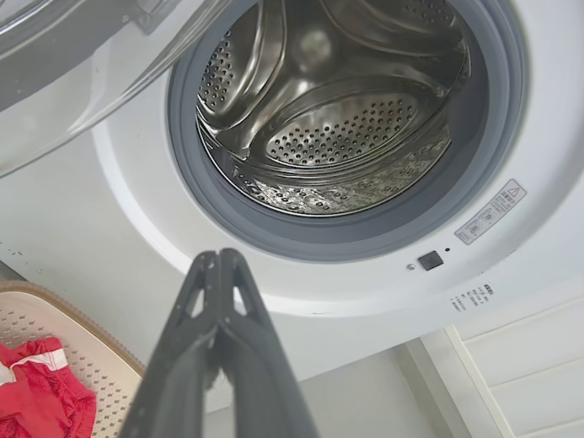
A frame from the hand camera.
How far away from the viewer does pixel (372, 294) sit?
Approx. 55.4 centimeters.
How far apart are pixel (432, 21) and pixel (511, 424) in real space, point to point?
Approx. 165.5 centimeters.
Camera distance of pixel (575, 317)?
Approx. 169.3 centimeters.
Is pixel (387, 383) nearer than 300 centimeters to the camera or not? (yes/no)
Yes.
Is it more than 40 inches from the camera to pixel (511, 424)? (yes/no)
Yes.
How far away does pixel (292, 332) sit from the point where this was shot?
Approx. 57.1 centimeters.
